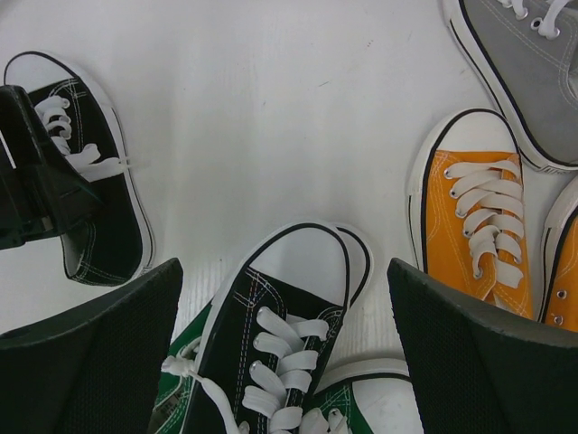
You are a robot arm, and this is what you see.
Question: what's the x/y/z offset of the orange canvas sneaker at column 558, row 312 from the fingertips in millimetres? camera axes: x right, y down, z forward
Answer: (204, 49, 111)

